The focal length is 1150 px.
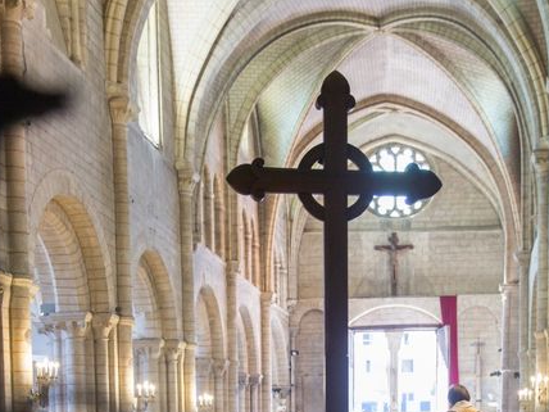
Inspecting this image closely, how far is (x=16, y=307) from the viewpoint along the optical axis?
13022 mm

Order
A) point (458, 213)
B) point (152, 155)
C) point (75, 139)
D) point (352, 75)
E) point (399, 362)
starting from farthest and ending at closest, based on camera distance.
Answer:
point (399, 362)
point (458, 213)
point (352, 75)
point (152, 155)
point (75, 139)

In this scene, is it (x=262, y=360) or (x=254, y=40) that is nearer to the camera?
(x=254, y=40)

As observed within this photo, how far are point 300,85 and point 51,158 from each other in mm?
17105

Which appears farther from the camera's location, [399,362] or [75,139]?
[399,362]

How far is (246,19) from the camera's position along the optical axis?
78.8ft

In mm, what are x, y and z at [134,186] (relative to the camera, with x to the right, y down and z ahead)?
(-2402, -330, 19628)

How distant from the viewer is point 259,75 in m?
29.2

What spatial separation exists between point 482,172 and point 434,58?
8.22m

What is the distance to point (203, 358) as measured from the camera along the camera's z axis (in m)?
28.6

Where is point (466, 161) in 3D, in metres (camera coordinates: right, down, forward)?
(6.57, -1.54, 39.10)

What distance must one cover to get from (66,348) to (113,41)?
15.7 feet

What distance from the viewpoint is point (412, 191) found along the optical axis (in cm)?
371

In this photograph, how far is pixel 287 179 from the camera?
382 cm

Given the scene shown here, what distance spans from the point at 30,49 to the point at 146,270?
864cm

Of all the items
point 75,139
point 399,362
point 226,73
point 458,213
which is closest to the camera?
point 75,139

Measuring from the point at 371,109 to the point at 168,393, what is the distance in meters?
16.2

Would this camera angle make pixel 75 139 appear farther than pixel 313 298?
No

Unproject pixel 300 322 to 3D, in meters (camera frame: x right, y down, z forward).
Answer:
(0.95, 4.21, 41.39)

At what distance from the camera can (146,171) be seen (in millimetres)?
20856

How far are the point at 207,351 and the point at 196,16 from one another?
31.5ft

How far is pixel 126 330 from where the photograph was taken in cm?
1800

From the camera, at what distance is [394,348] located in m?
44.1
